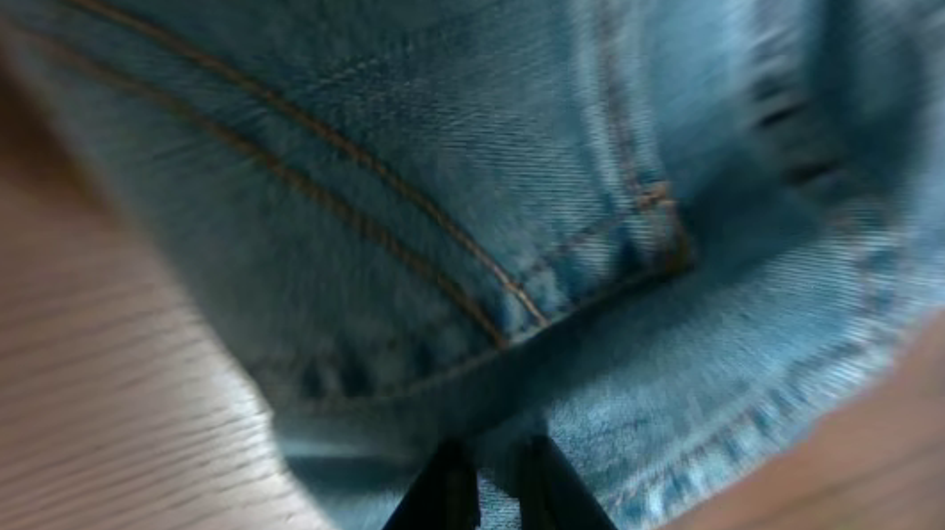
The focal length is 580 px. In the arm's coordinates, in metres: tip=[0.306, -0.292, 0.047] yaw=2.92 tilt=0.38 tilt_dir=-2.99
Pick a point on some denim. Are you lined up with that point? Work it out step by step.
Denim: at (575, 191)
Where the gripper would land: (428, 349)
Offset right in the image ≈ 0.039 m
Offset up in the image ≈ 0.034 m
Image right, in the arm's axes = (cos(yaw), sin(yaw)) = (cos(2.92), sin(2.92)) = (-0.976, 0.220)
Image up, in the arm's axes = (-sin(yaw), cos(yaw)) = (-0.220, -0.976)
Move = offset right × image right + offset up × image up = 0.039 × (-0.976, 0.220) + 0.034 × (-0.220, -0.976) = (-0.046, -0.025) m
New position = tip + move = (0.306, -0.292) + (-0.046, -0.025) = (0.260, -0.317) m
Length of the move = √((-0.046)² + (-0.025)²) = 0.052 m
Lined up (within 0.02 m)? 0.052 ≥ 0.02, so no
